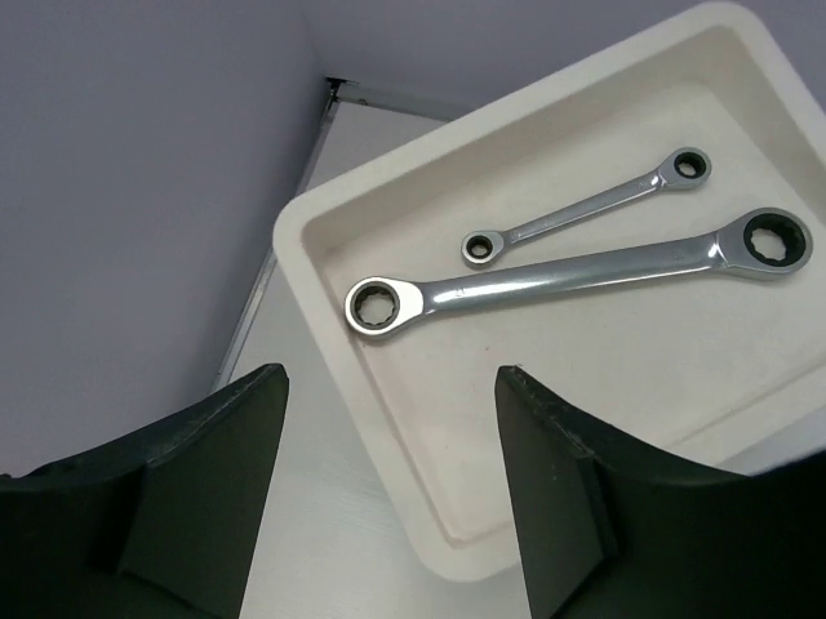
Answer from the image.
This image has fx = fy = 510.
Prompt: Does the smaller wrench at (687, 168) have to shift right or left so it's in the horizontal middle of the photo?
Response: Left.

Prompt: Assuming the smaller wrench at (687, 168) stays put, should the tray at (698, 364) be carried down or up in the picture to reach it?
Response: Up.

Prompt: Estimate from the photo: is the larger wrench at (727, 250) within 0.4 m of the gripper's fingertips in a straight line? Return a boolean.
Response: True

